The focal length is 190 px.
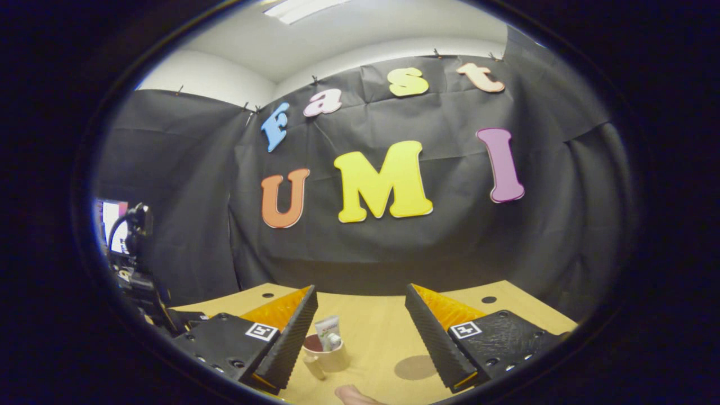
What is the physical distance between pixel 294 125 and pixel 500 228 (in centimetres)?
112.5

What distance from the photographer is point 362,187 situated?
67.0 cm

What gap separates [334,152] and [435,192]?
457 mm

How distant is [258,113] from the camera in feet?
3.522

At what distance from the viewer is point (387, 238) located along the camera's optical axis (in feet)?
2.008

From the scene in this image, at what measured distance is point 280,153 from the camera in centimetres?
86.9

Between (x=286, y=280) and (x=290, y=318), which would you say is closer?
(x=290, y=318)

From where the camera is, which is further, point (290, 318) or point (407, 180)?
point (407, 180)

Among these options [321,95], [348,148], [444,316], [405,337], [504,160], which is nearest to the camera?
[444,316]

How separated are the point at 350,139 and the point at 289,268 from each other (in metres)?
0.693

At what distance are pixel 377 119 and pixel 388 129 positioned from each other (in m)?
0.091

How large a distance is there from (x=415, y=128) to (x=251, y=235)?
3.231 ft

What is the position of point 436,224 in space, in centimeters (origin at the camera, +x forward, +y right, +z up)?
(56.4, 24.6, -6.4)

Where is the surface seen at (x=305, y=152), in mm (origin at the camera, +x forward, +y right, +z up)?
(809, -277, 303)

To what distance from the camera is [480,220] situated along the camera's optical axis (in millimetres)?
510

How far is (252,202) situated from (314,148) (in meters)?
0.485

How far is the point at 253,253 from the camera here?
0.809 m

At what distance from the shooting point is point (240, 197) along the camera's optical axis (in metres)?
0.900

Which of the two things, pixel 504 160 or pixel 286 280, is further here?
pixel 286 280

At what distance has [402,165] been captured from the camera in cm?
63.3

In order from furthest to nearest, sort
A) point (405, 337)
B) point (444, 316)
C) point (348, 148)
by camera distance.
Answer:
1. point (348, 148)
2. point (405, 337)
3. point (444, 316)

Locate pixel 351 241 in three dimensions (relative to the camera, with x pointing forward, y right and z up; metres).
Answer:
(0.651, -0.040, -0.143)

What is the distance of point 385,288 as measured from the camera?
0.615 meters
